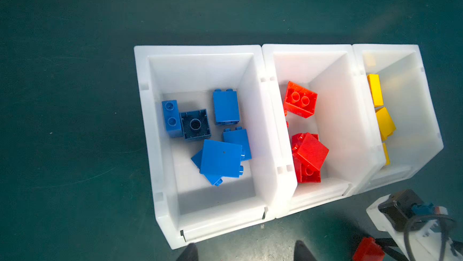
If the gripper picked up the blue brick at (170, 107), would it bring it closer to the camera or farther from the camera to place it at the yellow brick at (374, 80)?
farther

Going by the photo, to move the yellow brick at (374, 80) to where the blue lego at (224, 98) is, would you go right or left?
left

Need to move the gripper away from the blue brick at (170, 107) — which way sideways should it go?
right

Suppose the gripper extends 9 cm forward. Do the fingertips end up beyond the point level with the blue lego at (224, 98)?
no

